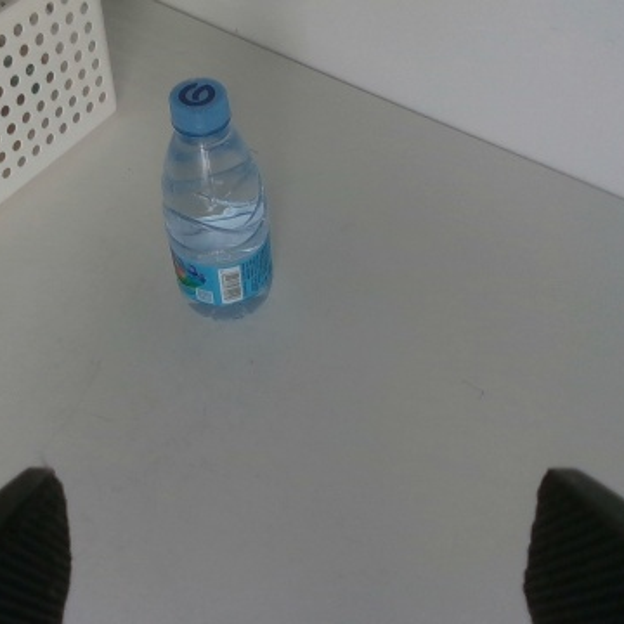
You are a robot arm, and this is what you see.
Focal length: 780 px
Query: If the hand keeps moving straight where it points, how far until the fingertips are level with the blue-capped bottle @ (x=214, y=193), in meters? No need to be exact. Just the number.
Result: 0.33
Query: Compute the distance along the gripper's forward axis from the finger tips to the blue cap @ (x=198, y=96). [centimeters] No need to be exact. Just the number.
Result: 33
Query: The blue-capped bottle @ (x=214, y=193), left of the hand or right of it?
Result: left
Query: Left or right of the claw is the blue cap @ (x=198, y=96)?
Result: left
